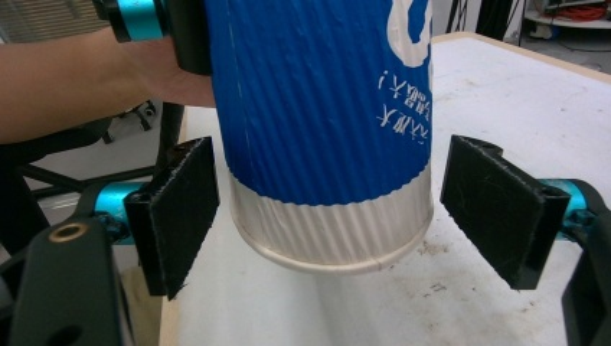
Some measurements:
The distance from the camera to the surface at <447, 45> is 546 millimetres.
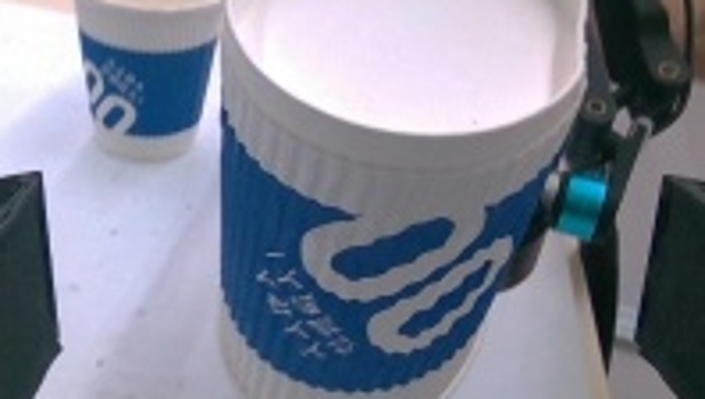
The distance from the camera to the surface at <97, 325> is 310 millimetres.
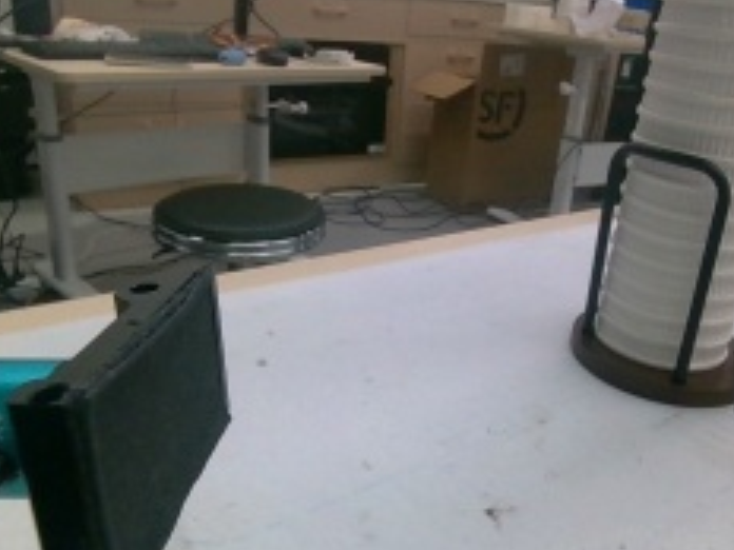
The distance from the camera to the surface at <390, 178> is 3065 millimetres.
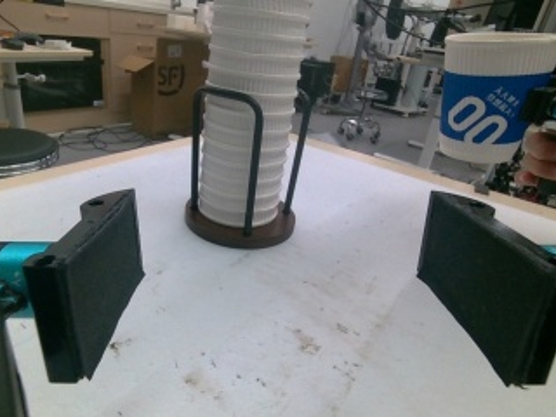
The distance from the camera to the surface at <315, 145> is 666 millimetres.
